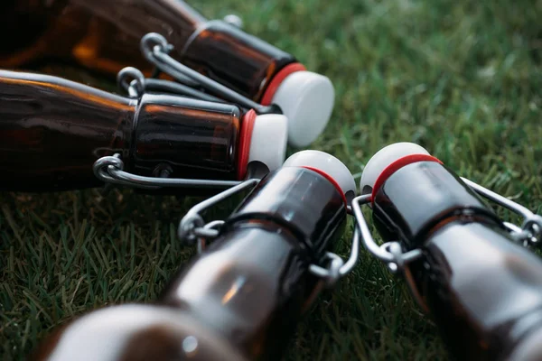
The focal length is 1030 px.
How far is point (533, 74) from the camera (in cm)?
46.9
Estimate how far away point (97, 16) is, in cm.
40.0
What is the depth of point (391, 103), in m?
0.454
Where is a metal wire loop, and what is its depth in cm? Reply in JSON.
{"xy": [135, 180], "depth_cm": 33.6}
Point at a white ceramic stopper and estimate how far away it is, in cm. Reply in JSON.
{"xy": [305, 105], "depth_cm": 37.7}
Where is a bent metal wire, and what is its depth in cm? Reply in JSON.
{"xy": [213, 227], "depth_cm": 33.0}
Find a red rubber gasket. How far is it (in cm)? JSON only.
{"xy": [397, 167], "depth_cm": 32.6}
